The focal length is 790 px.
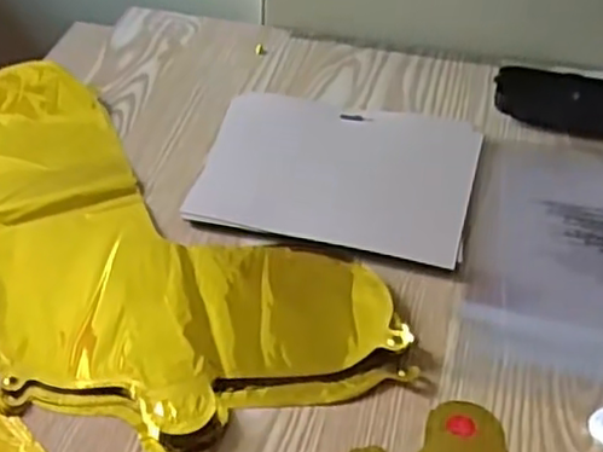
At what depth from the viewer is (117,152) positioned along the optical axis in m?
0.64

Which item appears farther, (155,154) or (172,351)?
(155,154)

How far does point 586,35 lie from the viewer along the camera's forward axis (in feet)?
2.50

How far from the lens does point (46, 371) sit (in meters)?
0.46

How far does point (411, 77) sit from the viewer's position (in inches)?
29.66

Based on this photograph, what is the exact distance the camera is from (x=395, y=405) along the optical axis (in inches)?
18.42

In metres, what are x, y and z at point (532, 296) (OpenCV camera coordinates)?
(0.145, 0.047, 0.542)

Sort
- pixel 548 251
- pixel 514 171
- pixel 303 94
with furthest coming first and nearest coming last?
1. pixel 303 94
2. pixel 514 171
3. pixel 548 251

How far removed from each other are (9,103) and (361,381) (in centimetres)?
40.4

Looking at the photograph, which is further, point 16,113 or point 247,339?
point 16,113

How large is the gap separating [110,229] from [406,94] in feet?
1.00

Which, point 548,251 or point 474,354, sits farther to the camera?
point 548,251

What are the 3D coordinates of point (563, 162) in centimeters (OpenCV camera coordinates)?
(19.8, -4.7, 66.6)

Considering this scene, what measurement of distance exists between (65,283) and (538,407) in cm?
30.4

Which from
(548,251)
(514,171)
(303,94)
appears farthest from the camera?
(303,94)

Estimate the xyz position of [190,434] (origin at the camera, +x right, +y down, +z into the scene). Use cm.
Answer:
(-6.3, 11.8, 43.5)

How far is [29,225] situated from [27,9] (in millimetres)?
536

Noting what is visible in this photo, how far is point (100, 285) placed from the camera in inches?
20.60

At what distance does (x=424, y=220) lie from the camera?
0.59m

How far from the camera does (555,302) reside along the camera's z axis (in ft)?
1.77

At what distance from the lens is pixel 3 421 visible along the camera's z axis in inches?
16.99

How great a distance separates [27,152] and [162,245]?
165mm

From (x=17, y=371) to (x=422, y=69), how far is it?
0.47 meters
